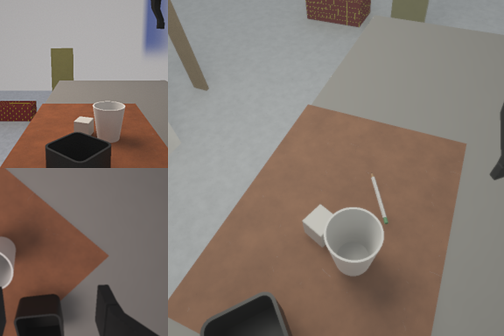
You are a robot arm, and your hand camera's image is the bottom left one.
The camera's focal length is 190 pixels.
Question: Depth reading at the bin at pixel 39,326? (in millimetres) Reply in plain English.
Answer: About 496 millimeters from the camera.

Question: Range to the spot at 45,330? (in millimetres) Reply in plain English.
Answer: I'd estimate 484 millimeters.

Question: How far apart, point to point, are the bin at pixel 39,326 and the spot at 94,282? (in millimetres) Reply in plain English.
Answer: roughly 184 millimeters

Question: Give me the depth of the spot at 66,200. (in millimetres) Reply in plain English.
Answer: The depth is 373 millimeters.

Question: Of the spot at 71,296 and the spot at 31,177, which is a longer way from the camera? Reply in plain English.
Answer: The spot at 71,296 is further away.

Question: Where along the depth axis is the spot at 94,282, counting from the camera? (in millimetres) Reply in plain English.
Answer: 465 millimeters or so.

